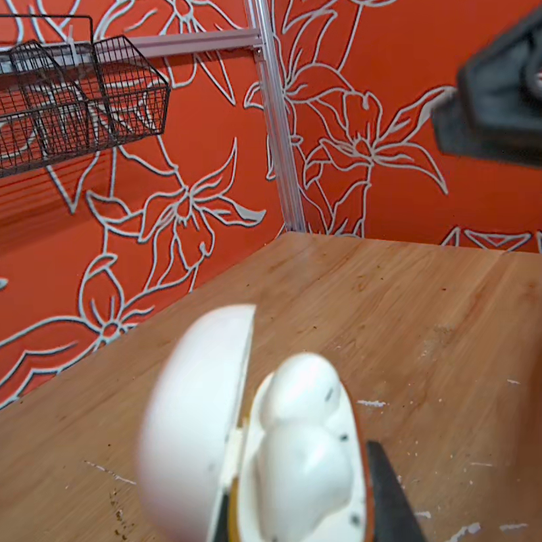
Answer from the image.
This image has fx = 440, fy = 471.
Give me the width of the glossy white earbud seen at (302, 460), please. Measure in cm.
1.5 centimetres
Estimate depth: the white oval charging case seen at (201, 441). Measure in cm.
6.7 centimetres
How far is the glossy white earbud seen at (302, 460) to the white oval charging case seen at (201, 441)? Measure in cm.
1.6 centimetres
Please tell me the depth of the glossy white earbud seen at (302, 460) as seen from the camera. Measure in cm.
6.9 centimetres
